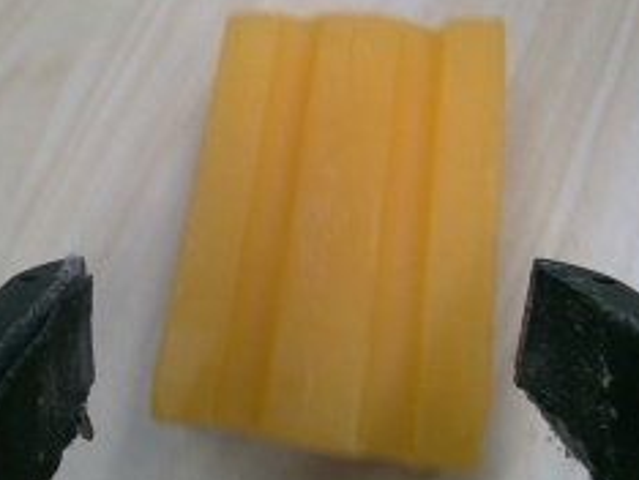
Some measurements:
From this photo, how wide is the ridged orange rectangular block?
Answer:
Roughly 6.9 cm
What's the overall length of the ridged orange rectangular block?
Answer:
Roughly 10.2 cm
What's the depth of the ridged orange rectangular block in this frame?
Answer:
Roughly 13.1 cm
